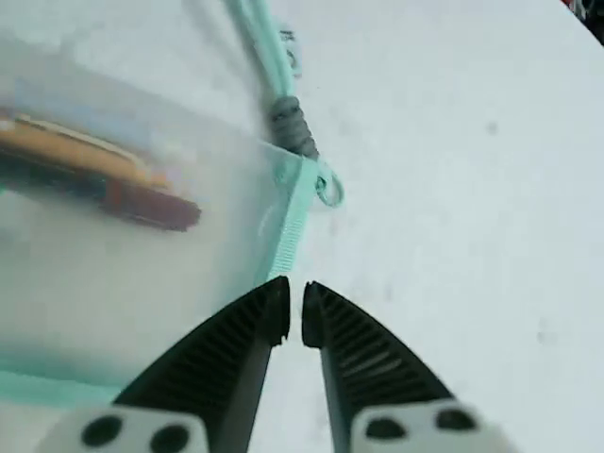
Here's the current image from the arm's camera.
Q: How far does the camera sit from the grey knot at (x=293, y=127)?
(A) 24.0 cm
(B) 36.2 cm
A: A
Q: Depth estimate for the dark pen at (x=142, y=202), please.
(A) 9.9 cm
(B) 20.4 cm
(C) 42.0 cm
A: B
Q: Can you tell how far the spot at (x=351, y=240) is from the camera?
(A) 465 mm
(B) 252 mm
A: B
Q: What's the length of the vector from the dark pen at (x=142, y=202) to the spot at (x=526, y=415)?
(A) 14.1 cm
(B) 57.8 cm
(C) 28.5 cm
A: C
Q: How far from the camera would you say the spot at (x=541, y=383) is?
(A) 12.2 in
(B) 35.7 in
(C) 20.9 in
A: A
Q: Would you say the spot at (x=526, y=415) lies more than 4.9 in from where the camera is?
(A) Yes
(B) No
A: A
